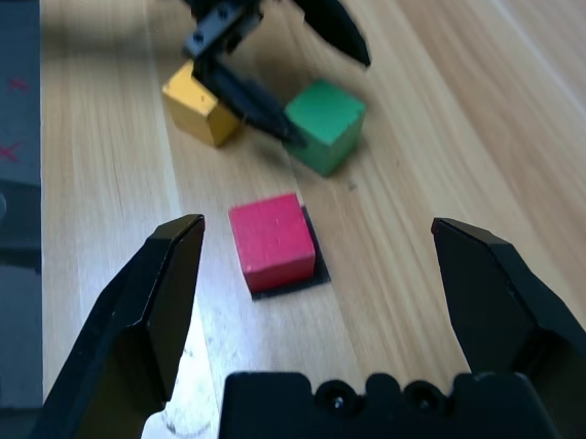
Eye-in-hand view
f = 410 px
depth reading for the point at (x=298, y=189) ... 11 inches
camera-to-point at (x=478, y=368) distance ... 4 inches
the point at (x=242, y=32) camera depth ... 9 inches
